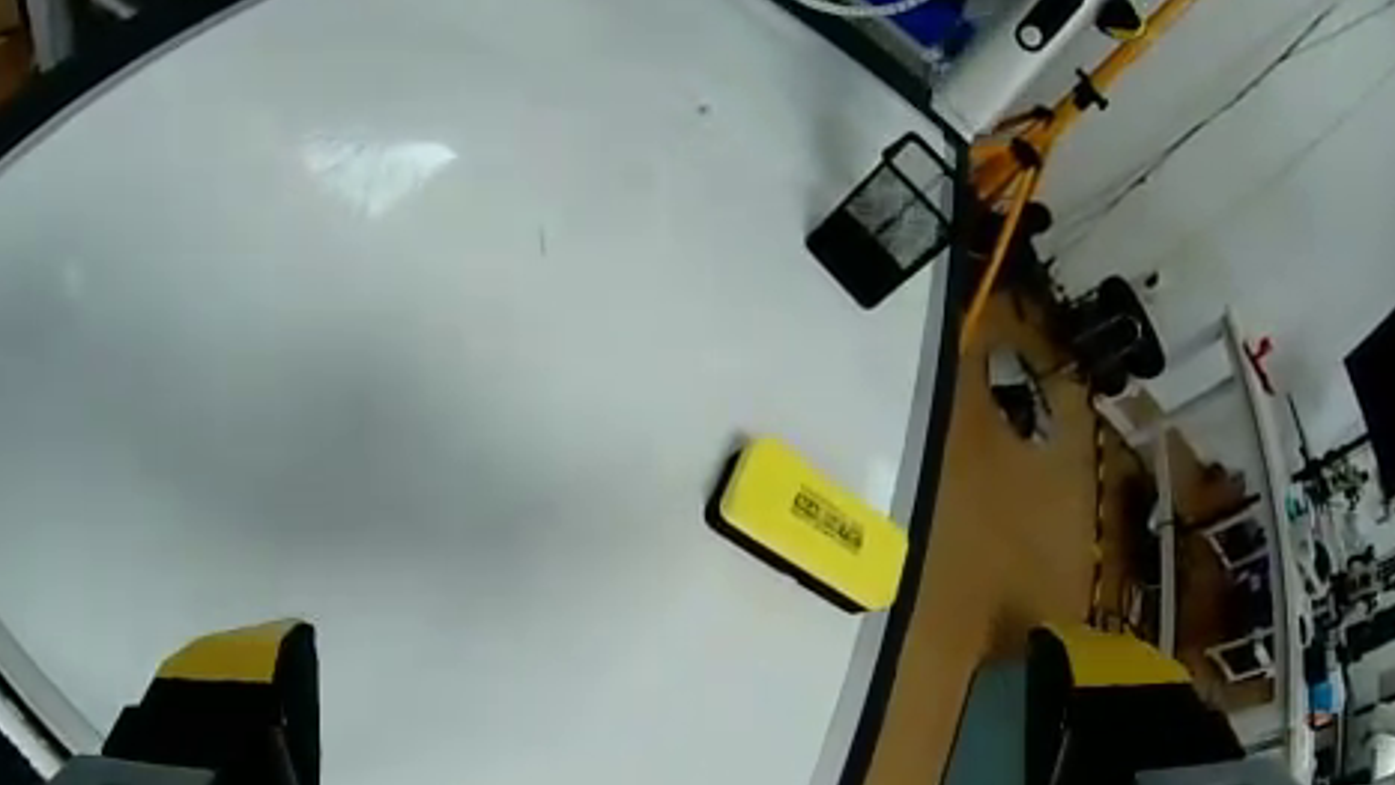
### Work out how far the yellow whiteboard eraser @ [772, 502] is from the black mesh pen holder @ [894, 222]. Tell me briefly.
Roughly 0.218 metres.

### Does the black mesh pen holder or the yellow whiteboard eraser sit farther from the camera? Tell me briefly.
Farther: the black mesh pen holder

